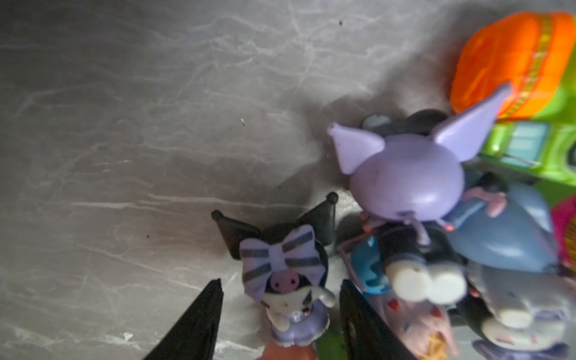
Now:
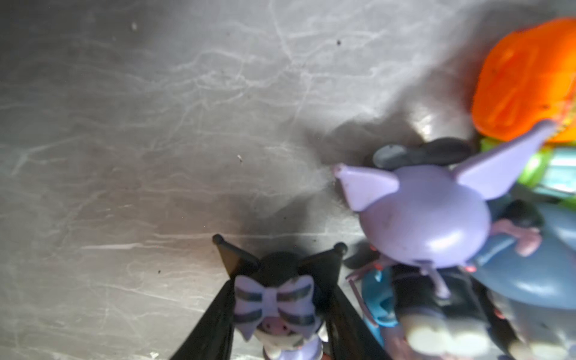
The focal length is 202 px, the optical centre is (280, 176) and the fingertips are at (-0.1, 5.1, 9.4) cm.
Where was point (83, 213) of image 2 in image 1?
[79, 165]
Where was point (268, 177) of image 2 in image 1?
[267, 143]
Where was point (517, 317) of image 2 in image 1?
[488, 290]
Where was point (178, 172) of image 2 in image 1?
[182, 130]
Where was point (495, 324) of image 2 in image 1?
[470, 304]
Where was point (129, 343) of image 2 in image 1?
[103, 319]
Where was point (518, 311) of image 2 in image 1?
[489, 284]
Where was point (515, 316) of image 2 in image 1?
[486, 289]
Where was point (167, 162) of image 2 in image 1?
[173, 119]
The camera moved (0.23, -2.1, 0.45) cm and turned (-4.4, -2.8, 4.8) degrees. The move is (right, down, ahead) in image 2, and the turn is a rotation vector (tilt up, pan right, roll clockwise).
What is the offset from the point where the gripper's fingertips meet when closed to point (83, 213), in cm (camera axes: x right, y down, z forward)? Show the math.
Match in image 1: (79, 165)
Lens distortion: small
Corrected for the turn = (79, 165) rotated by (4.4, 2.8, -4.8) degrees = (96, 166)
Disparity in y = 166 - 213 = -47 px
Pixels from centre = 166 - 176 = -10 px
Depth = (focal length * move down - pixels from centre * move ahead) / disparity = (202 * (-2.1) - (-10) * 0.45) / (-47) = (-424.2 - (-4.5)) / (-47) = -419.7 / (-47) = 8.9 cm
Right of the camera = (x - centre x) * depth / focal length = (83 - 280) * 8.9 / 202 = -8.7 cm
Down from the camera = (y - centre y) * depth / focal length = (213 - 176) * 8.9 / 202 = 1.6 cm
Offset = (right, down, depth) - fingertips = (-8.7, 1.6, 8.9) - (-0.1, 5.1, 9.4) = (-8.6, -3.5, -0.5) cm
If I closed now, would that point be between the fingertips? no
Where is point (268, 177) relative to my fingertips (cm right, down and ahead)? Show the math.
Match in image 1: (267, 143)
Lens distortion: small
Corrected for the turn = (267, 143) rotated by (4.4, 2.8, -4.8) degrees = (273, 128)
Disparity in y = 128 - 177 = -49 px
Pixels from centre = 128 - 176 = -48 px
Depth = (focal length * move down - pixels from centre * move ahead) / disparity = (202 * (-2.1) - (-48) * 0.45) / (-49) = (-424.2 - (-21.6)) / (-49) = -402.6 / (-49) = 8.2 cm
Right of the camera = (x - centre x) * depth / focal length = (268 - 280) * 8.2 / 202 = -0.5 cm
Down from the camera = (y - centre y) * depth / focal length = (177 - 176) * 8.2 / 202 = 0.0 cm
Offset = (right, down, depth) - fingertips = (-0.5, 0.0, 8.2) - (-0.1, 5.1, 9.4) = (-0.4, -5.1, -1.2) cm
If I closed now, would that point be between the fingertips? no
